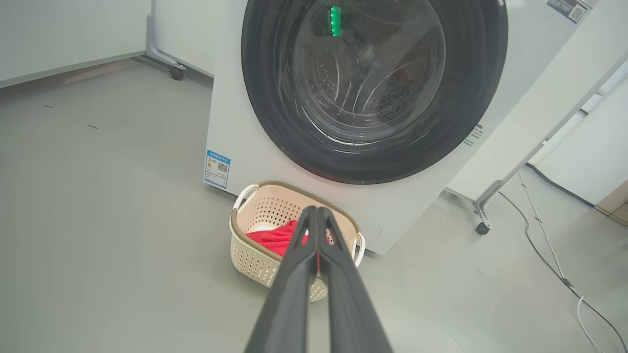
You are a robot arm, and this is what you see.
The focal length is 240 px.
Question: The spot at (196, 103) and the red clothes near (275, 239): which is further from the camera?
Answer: The spot at (196, 103) is deeper.

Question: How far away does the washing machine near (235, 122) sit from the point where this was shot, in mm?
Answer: It's roughly 564 mm from the lens.

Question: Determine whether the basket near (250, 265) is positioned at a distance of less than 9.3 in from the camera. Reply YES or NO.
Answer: NO.

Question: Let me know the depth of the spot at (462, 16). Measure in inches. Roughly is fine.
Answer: 15 in from the camera.

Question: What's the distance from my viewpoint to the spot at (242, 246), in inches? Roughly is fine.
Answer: 18 in, roughly.

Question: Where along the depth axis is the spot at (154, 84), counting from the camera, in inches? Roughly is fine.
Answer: About 37 in from the camera.

